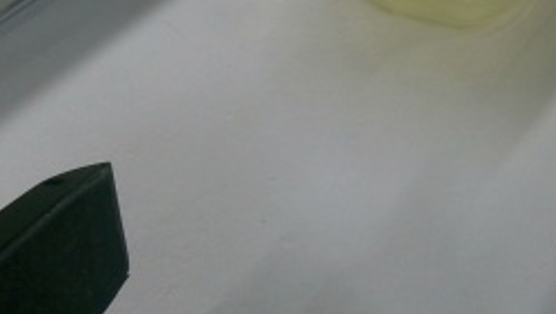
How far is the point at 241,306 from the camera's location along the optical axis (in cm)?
13.3

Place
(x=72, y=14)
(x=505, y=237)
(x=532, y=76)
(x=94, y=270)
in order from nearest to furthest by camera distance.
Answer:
(x=94, y=270), (x=505, y=237), (x=532, y=76), (x=72, y=14)

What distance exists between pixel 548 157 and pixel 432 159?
38 millimetres

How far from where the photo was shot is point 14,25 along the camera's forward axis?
19.6 centimetres

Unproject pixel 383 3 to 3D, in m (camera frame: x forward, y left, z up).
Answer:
(0.194, -0.042, 0.061)

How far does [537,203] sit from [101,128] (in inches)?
5.69

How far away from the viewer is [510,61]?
0.175 metres

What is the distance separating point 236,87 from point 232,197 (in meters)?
0.044

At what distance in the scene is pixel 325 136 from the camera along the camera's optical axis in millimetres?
162

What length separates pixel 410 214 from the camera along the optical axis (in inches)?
5.69

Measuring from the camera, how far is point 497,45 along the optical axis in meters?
0.179

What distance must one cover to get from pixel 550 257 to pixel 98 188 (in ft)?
0.405

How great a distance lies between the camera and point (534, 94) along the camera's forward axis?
0.166 metres

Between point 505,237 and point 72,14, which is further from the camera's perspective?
point 72,14

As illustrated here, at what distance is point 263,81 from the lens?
176mm

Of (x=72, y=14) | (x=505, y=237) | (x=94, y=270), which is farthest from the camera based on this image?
(x=72, y=14)

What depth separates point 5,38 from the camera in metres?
0.193

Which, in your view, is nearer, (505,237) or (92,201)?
(92,201)

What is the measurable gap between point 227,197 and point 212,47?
0.208 feet

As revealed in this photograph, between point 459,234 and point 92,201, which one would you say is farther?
point 459,234

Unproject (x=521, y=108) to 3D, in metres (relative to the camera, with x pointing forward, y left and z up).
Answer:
(0.163, -0.085, 0.017)

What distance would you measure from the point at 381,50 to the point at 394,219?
6.9cm

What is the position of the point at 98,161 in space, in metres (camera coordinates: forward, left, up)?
(0.161, 0.058, -0.002)
